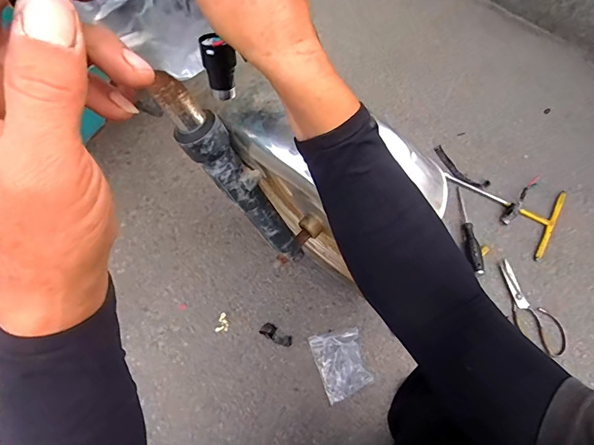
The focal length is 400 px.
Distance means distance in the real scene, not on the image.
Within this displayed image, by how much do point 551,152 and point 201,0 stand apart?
1.00m

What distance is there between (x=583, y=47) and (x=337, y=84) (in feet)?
3.73

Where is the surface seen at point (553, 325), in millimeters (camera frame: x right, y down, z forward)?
(518, 209, 770)

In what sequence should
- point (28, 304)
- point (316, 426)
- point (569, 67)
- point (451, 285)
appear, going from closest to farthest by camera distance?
point (28, 304), point (451, 285), point (316, 426), point (569, 67)

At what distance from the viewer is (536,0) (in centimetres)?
97.3

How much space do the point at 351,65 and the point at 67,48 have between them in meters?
0.97

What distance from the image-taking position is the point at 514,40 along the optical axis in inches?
42.58

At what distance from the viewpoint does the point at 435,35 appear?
3.450 ft

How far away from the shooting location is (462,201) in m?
0.88

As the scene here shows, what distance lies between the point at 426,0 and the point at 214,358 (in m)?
1.04

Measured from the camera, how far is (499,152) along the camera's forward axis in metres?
0.94

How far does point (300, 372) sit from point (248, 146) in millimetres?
504

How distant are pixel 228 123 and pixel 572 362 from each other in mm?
785

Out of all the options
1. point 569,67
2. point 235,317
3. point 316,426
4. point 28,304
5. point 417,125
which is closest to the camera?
point 28,304

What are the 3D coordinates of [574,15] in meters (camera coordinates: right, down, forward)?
(0.692, -0.517, 0.949)

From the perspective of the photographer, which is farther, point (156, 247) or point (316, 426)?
point (156, 247)

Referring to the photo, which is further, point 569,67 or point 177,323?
point 569,67

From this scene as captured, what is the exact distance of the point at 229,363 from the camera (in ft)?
2.56

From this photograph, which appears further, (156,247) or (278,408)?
(156,247)

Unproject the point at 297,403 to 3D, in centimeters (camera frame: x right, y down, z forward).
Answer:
(0.3, 34.0, 74.6)

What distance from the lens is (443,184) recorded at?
410 mm

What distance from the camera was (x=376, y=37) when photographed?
3.396 ft

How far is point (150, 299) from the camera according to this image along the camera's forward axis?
0.83m
